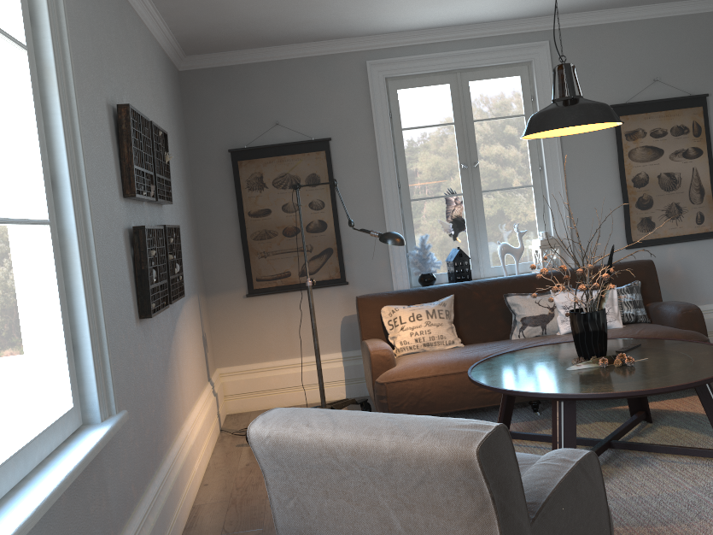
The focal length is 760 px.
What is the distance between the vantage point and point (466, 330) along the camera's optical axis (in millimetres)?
5295

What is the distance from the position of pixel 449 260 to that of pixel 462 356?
126cm

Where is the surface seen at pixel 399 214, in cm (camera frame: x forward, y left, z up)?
(587, -33, 41)

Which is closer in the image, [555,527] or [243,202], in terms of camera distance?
[555,527]

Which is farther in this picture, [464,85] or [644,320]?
[464,85]

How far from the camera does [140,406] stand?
3184mm

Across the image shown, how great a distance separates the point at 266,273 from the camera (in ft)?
19.0

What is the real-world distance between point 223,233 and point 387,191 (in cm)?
130

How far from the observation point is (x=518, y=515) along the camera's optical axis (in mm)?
1957

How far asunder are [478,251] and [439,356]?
4.74ft

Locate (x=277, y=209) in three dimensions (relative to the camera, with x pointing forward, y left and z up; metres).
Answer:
(5.77, 0.60, 0.44)

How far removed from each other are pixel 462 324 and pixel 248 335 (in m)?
1.66

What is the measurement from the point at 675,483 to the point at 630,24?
12.7ft

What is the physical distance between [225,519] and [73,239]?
5.84ft

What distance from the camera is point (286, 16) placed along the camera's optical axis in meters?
4.92

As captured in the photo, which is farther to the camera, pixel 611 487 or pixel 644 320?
pixel 644 320

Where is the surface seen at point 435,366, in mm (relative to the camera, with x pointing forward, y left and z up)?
(4664, -484, -601)

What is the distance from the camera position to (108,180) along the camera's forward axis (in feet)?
10.1

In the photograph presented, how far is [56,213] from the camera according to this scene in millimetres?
2483

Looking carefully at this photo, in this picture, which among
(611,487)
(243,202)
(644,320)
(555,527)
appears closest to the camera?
(555,527)

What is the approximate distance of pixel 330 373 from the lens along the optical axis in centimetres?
586

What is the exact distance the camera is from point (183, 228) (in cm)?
499

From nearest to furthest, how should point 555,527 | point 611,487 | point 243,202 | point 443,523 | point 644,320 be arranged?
1. point 443,523
2. point 555,527
3. point 611,487
4. point 644,320
5. point 243,202
